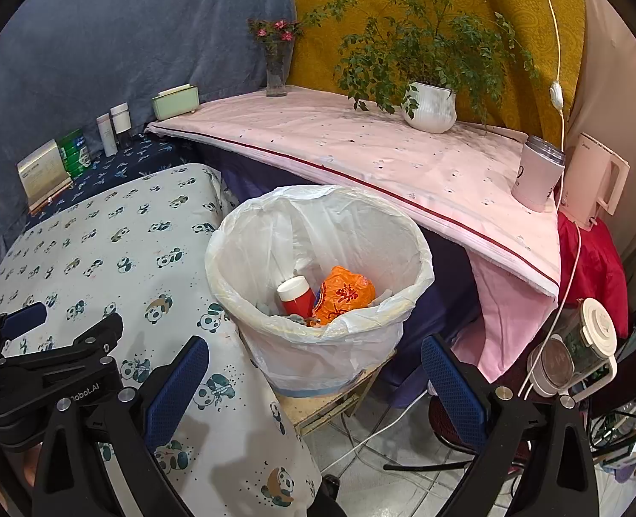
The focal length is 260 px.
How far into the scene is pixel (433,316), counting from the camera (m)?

0.624 m

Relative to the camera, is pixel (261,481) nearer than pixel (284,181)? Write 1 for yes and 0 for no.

1

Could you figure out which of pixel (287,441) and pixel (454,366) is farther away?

pixel (287,441)

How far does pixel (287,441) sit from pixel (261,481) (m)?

0.060 m

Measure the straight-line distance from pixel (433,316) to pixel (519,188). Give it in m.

0.388 m

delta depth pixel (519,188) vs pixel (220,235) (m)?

0.071 m

